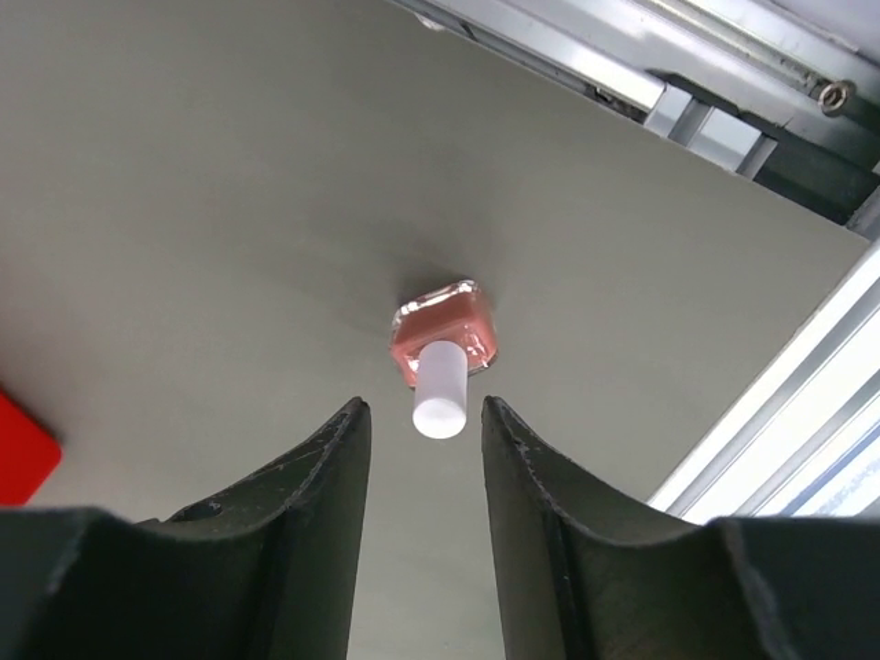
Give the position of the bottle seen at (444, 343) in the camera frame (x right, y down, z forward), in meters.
(0.002, 0.003, 0.175)
